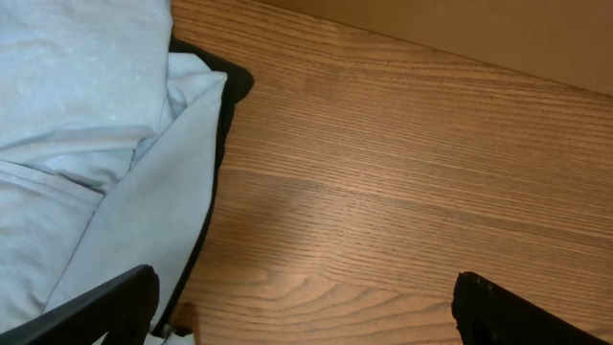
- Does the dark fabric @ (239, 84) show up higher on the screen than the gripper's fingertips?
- yep
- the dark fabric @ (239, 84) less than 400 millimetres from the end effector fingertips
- yep
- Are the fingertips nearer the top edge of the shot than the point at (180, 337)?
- yep
